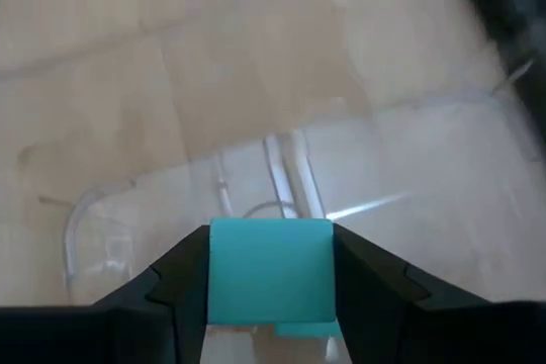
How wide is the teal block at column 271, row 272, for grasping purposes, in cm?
Around 3.5 centimeters.
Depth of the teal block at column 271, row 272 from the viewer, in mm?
Around 89 millimeters.
